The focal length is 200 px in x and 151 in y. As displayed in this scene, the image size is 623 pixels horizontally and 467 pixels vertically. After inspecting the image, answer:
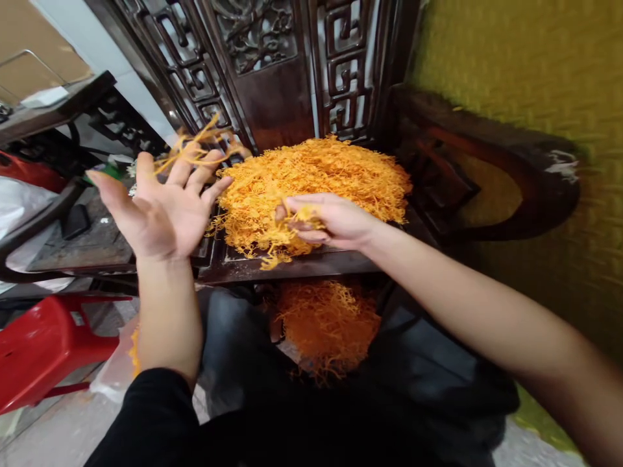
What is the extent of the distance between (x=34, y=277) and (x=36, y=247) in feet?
0.544

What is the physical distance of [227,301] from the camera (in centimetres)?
33.5

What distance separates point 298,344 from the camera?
58.0 cm

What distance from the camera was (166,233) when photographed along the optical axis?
0.175 meters

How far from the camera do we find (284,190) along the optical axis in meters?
0.474

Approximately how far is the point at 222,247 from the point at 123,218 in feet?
1.446

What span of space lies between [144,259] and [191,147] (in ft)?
0.572

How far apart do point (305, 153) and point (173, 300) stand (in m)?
0.487

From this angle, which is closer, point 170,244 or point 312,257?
point 170,244

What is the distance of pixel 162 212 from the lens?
0.176 m

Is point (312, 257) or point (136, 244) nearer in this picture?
point (136, 244)

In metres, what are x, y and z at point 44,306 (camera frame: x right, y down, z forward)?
(-0.924, 0.342, 0.498)

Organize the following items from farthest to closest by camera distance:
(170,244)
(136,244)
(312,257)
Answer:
1. (312,257)
2. (170,244)
3. (136,244)

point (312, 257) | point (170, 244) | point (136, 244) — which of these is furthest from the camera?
point (312, 257)

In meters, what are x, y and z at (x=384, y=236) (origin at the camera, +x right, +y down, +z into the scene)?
(0.075, 0.005, 0.252)

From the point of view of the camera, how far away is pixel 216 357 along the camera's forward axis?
0.292m

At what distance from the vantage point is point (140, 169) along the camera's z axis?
183 millimetres

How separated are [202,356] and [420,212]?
59.7cm

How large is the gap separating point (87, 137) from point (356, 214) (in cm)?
86.6

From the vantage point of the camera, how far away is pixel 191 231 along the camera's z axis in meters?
0.206

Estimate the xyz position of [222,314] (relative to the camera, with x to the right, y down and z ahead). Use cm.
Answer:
(-14.4, 17.6, 30.8)

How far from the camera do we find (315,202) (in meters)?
0.253
